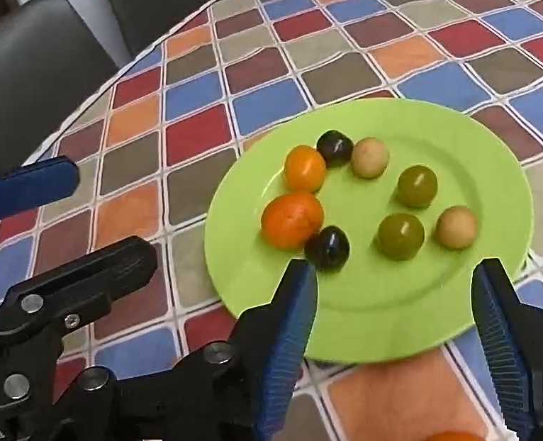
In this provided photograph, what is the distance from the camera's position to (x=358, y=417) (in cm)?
21.7

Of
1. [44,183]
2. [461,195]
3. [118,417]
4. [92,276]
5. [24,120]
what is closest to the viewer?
[118,417]

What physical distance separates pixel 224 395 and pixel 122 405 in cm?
2.2

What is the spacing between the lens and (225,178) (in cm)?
33.3

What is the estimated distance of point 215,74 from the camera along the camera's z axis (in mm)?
485

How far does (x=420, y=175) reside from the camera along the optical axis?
0.881ft

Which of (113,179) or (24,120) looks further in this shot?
(24,120)

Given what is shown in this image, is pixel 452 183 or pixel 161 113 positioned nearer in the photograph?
pixel 452 183

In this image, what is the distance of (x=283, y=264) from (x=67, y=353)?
0.184 m

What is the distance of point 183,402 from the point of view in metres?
0.080

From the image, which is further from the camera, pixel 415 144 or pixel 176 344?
pixel 415 144

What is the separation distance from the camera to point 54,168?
0.175m

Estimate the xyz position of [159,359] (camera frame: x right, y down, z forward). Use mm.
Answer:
(-78, 92, 275)

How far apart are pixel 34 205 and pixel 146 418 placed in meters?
0.130

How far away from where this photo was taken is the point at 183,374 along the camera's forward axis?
0.088 meters

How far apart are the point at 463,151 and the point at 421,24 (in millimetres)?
238

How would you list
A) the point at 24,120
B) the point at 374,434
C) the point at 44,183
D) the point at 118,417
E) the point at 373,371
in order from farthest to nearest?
1. the point at 24,120
2. the point at 373,371
3. the point at 374,434
4. the point at 44,183
5. the point at 118,417

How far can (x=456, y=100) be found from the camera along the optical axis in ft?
1.135

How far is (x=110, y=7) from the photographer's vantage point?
0.991m

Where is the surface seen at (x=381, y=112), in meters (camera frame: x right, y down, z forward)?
(0.087, -0.087, 0.336)

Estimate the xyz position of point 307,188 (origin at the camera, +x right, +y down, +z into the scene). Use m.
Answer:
(0.025, -0.022, 0.304)

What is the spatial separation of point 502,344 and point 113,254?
114mm

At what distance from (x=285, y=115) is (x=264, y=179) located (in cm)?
9.5
